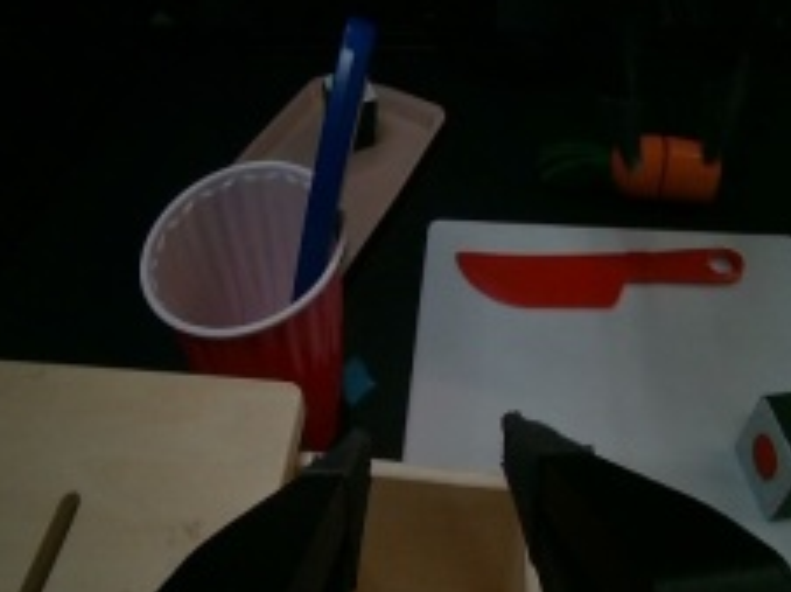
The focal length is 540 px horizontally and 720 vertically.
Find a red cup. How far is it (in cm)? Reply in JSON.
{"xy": [218, 264], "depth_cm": 28.6}
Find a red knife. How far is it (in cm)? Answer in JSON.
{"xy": [519, 281], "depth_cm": 36.5}
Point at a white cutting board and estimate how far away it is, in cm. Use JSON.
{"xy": [663, 383], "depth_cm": 31.7}
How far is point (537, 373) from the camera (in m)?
0.33
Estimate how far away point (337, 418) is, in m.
0.30
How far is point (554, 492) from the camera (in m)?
0.11
